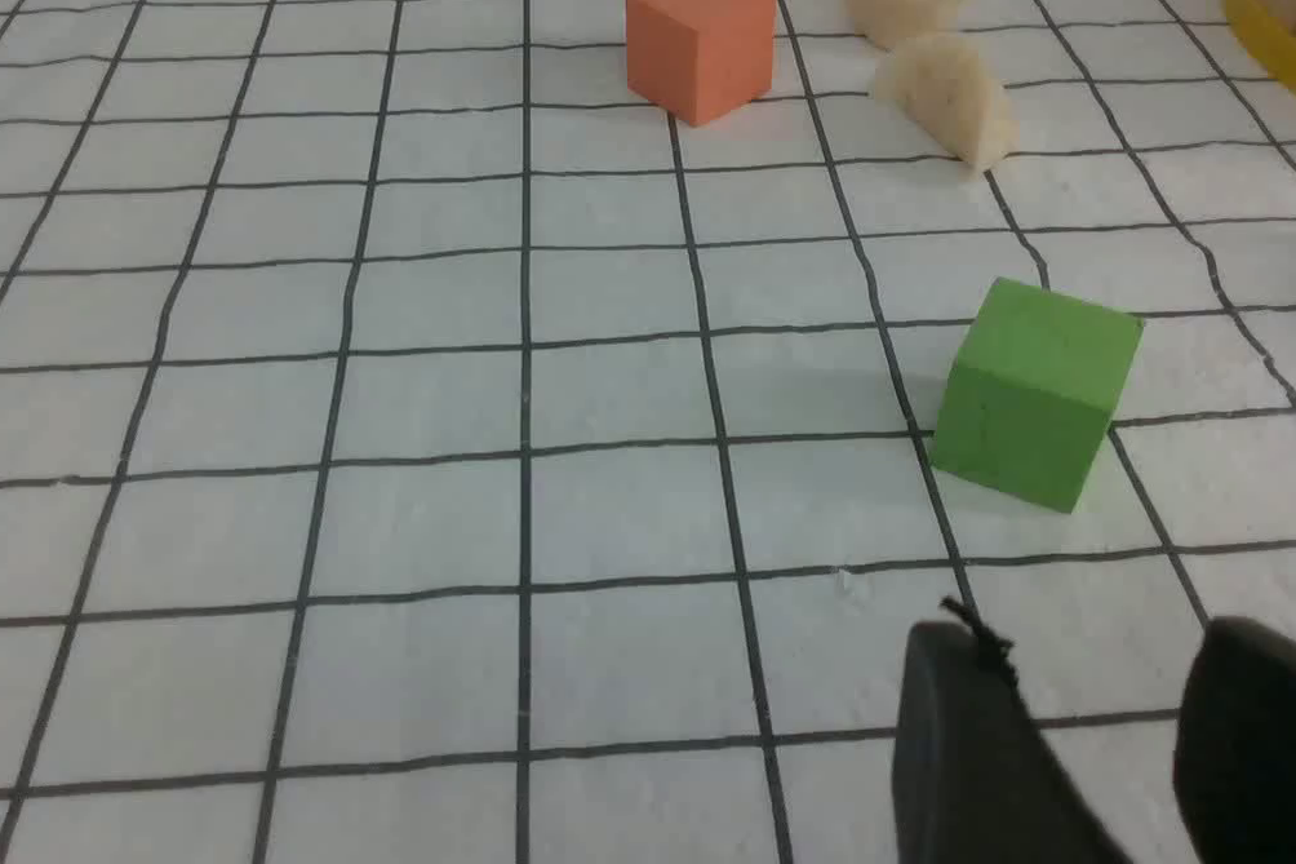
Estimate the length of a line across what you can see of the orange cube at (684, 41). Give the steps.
Real size ≈ 4.9 cm
Endpoints: (626, 41), (772, 41)
Size in pixels = 772 − 626 = 146 px
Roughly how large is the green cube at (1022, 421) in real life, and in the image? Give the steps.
Real size ≈ 4.8 cm
Endpoints: (999, 489), (1065, 296)
Size in pixels = √((1065 − 999)² + (489 − 296)²) = 204 px
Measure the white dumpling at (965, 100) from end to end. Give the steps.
Real size ≈ 5.2 cm
Endpoints: (895, 49), (1017, 139)
Size in pixels = √((1017 − 895)² + (139 − 49)²) = 152 px
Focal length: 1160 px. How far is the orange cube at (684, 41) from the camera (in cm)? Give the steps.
Distance = focal length × real size ÷ size in pixels = 1160 × 4.9 ÷ 146 = 38.9 cm
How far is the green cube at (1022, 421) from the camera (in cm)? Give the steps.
Distance = focal length × real size ÷ size in pixels = 1160 × 4.8 ÷ 204 = 27.3 cm
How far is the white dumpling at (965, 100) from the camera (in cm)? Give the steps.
Distance = focal length × real size ÷ size in pixels = 1160 × 5.2 ÷ 152 = 39.7 cm
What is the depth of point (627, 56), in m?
0.401
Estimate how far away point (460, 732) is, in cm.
23.4
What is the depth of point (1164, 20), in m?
0.452
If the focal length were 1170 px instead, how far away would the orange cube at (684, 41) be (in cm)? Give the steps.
Distance = focal length × real size ÷ size in pixels = 1170 × 4.9 ÷ 146 = 39.3 cm
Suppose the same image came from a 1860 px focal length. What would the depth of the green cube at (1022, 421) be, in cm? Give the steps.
Distance = focal length × real size ÷ size in pixels = 1860 × 4.8 ÷ 204 = 43.8 cm
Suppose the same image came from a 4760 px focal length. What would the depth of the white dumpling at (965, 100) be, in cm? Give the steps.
Distance = focal length × real size ÷ size in pixels = 4760 × 5.2 ÷ 152 = 162.8 cm
